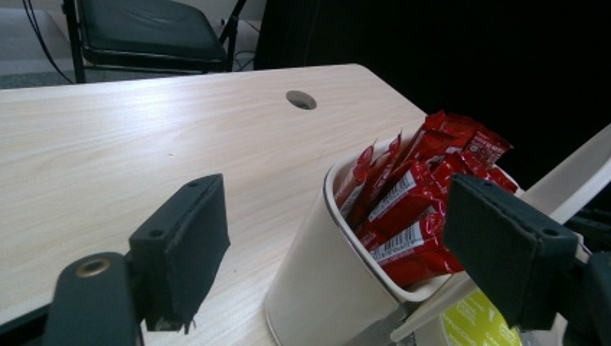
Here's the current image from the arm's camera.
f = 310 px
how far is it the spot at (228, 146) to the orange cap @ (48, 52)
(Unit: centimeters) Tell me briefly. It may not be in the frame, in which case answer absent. absent
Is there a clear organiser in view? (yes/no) No
